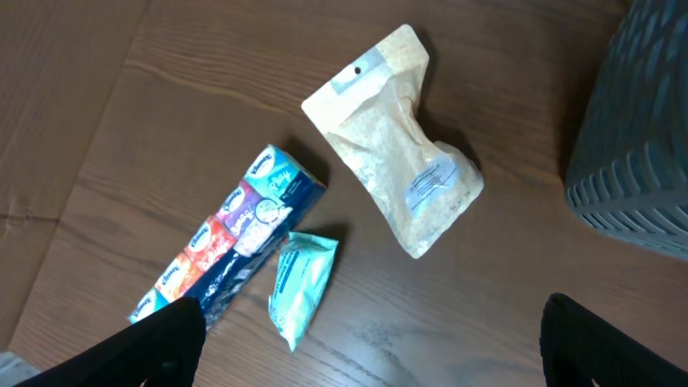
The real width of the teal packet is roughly 2.0 in.
